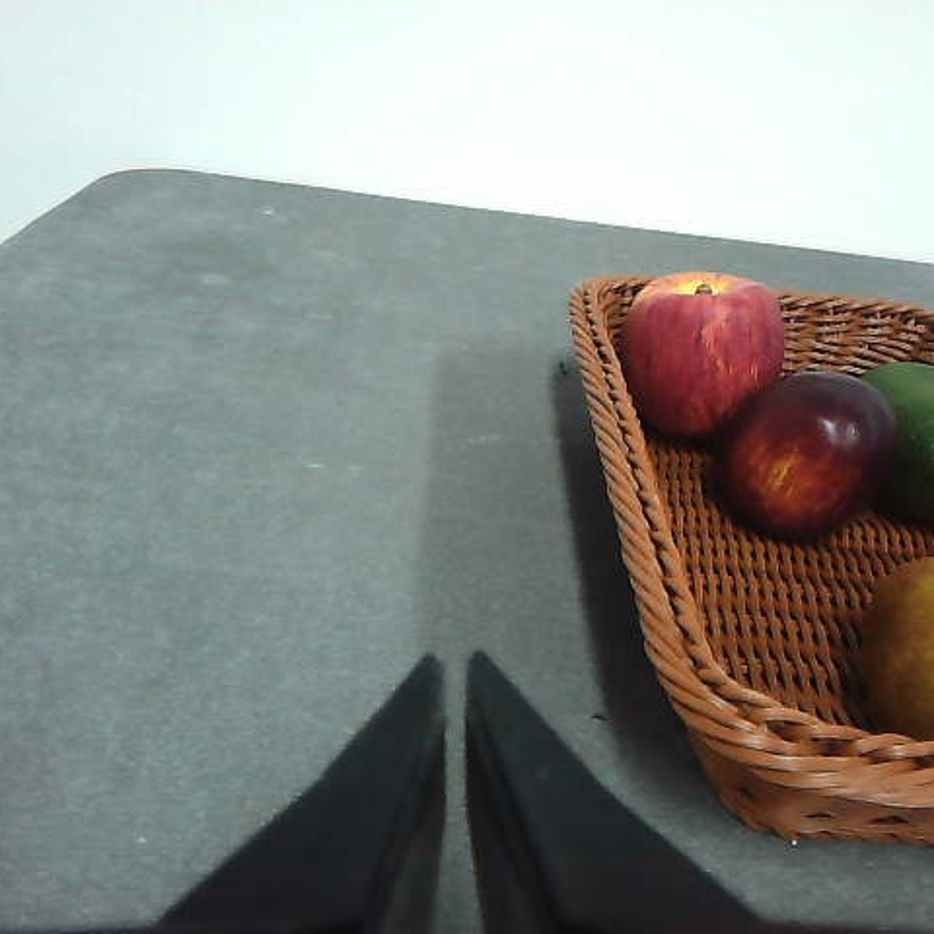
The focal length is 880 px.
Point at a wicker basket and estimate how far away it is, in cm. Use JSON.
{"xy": [750, 617], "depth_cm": 30.5}
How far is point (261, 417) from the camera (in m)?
0.40
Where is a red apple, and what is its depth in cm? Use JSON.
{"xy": [703, 331], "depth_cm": 36.2}
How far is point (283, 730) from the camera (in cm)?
25.2
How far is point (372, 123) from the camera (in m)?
0.68
